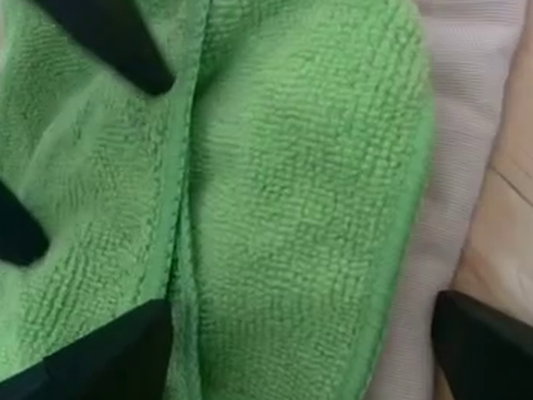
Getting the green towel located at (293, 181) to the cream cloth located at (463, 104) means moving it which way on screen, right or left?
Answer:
right
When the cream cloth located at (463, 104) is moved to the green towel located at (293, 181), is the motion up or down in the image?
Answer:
down
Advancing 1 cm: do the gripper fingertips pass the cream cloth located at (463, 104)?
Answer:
no
